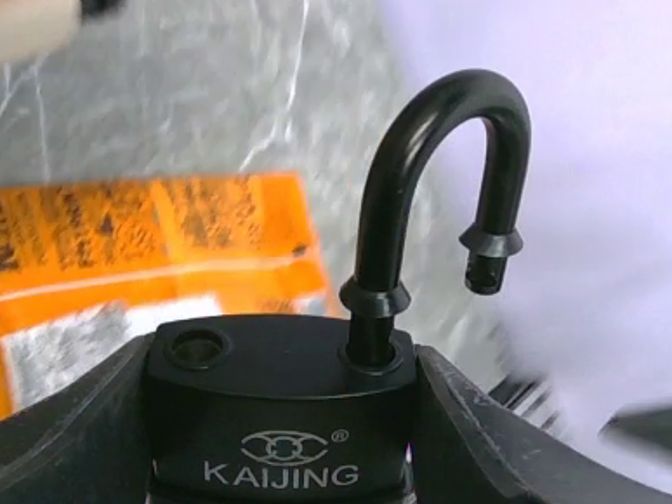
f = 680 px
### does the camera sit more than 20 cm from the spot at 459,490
No

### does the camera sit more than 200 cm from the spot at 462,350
No

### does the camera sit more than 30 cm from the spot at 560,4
Yes

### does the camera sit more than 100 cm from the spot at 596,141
No

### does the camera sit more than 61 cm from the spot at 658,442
No

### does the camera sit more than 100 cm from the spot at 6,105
No

